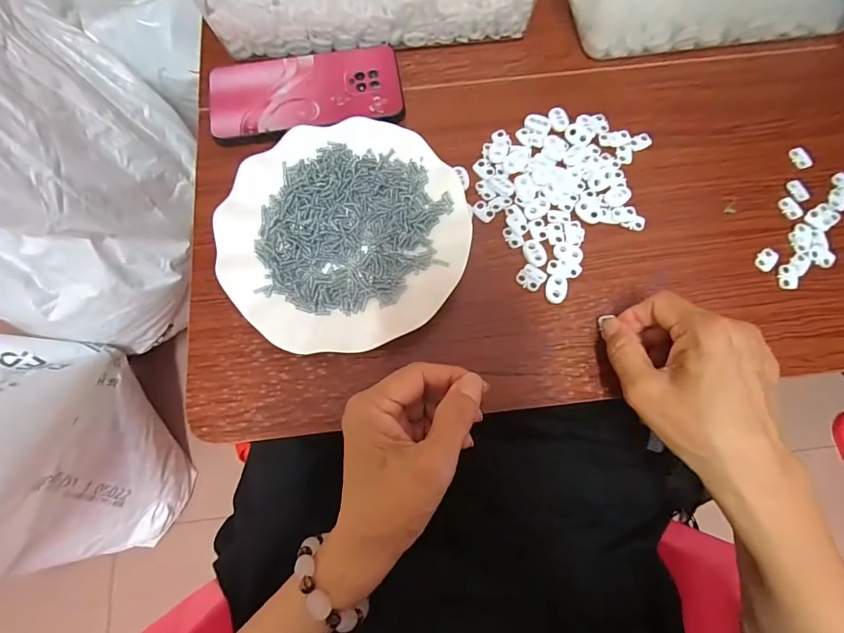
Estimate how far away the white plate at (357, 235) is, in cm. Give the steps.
Edge pixels: (213, 235), (472, 235)
Physical span across the view ≈ 19.6 cm
Apparent span = 472 − 213 = 259 px
Focal length ≈ 420 px
Depth = focal length × physical span / apparent span = 420 × 19.6 / 259 = 31.8 cm
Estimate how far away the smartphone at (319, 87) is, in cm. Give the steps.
Edge pixels: (209, 105), (399, 79)
Physical span across the view ≈ 16.6 cm
Apparent span = √((399 − 209)² + (105 − 79)²) = 192 px
Depth = focal length × physical span / apparent span = 420 × 16.6 / 192 = 36.3 cm
